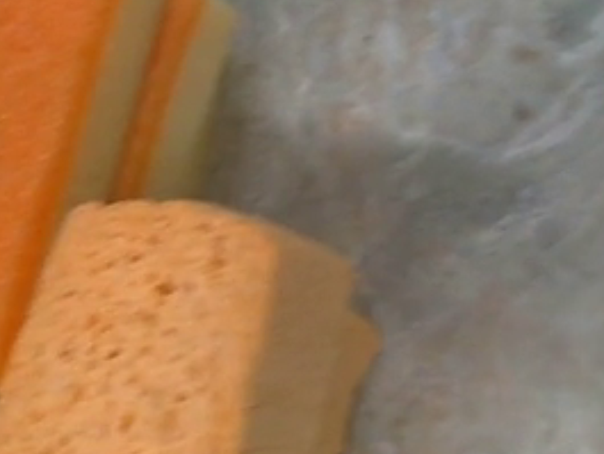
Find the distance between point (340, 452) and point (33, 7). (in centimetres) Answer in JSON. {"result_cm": 13.9}
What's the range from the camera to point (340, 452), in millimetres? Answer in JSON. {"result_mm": 232}
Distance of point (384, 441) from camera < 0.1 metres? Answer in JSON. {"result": false}
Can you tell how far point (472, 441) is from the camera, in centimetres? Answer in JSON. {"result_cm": 22.0}
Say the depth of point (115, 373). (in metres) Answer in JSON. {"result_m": 0.194}
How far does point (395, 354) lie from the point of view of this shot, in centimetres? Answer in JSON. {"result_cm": 23.6}
